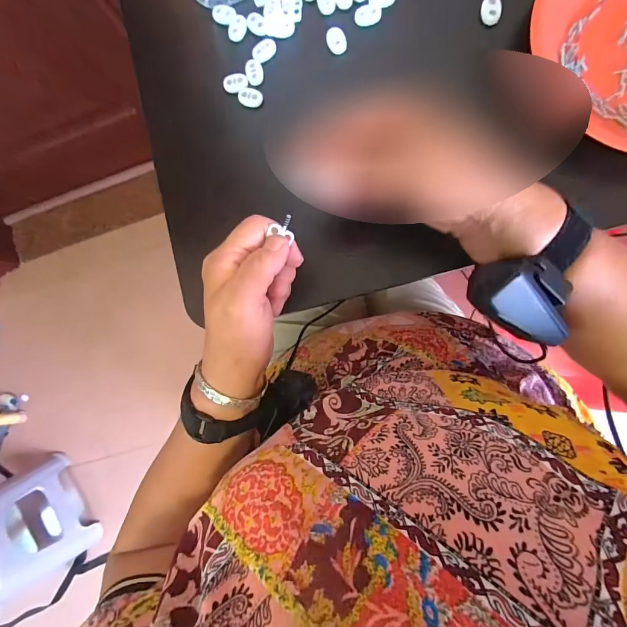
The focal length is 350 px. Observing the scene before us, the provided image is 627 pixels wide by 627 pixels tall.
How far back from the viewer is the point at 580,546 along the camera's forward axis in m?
0.143

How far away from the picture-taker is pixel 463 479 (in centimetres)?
18.0

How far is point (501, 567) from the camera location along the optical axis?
151mm

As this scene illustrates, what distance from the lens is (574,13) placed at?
0.940 ft

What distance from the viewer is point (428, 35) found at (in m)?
0.306

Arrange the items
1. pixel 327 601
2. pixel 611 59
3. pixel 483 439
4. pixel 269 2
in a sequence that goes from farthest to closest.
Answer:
pixel 269 2 > pixel 611 59 > pixel 483 439 > pixel 327 601

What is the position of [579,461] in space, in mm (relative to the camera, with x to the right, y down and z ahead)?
(134, 74, 177)

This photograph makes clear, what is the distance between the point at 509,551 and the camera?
154 mm

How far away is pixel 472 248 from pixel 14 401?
4.975 ft

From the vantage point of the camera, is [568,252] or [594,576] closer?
[594,576]

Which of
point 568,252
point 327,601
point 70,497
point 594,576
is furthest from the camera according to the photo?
point 70,497

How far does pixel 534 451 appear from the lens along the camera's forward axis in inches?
7.12

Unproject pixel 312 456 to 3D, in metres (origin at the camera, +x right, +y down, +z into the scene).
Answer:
(-0.001, 0.088, 0.217)

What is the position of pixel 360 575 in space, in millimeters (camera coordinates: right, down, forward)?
(22, 123, 165)

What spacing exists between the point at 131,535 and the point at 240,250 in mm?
256

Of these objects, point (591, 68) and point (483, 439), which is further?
point (591, 68)

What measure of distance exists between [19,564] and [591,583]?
4.297ft

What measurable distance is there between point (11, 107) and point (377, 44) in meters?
1.269

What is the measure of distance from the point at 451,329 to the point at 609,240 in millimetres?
159

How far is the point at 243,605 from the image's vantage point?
170 millimetres

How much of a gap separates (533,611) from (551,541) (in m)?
0.027

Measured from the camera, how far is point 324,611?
0.522ft

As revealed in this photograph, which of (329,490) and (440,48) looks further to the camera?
(440,48)
